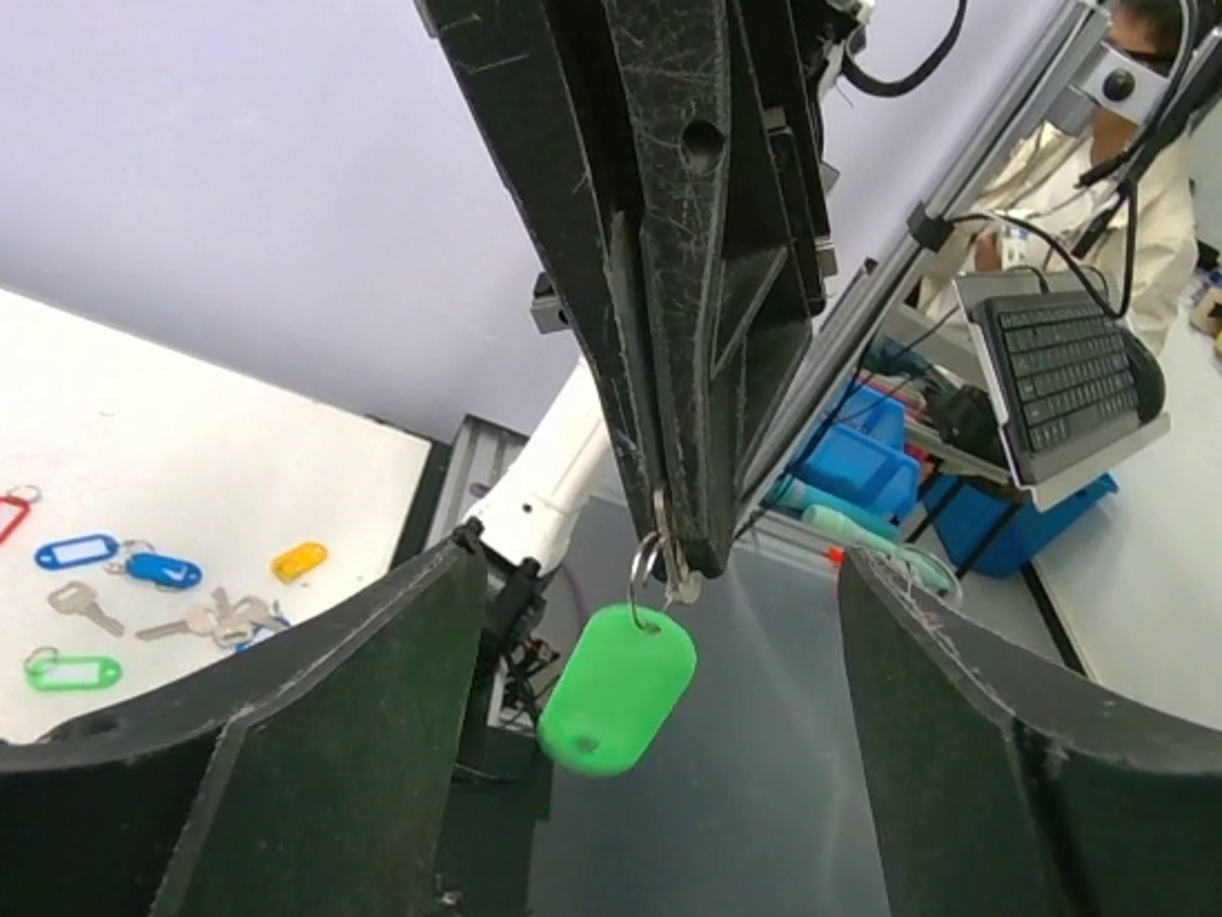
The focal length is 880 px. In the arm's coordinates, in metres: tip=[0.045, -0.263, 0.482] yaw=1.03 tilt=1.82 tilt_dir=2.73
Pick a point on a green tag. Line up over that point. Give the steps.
Green tag: pixel (628, 671)
Going straight down, the gripper lands at: (572, 685)
Offset right in the image ≈ 0.008 m
Offset up in the image ≈ 0.002 m
Image right, in the arm's axes = (cos(yaw), sin(yaw)) = (cos(1.03), sin(1.03)) = (0.515, 0.857)
Image up, in the arm's axes = (-sin(yaw), cos(yaw)) = (-0.857, 0.515)
Move = offset right × image right + offset up × image up = 0.008 × (0.515, 0.857) + 0.002 × (-0.857, 0.515) = (0.002, 0.008) m
Target = tip + move = (0.045, -0.263) + (0.002, 0.008) = (0.047, -0.255) m
Distance to move = √(0.002² + 0.008²) = 0.008 m
Lined up already (within 0.02 m)? 0.008 < 0.02, so yes
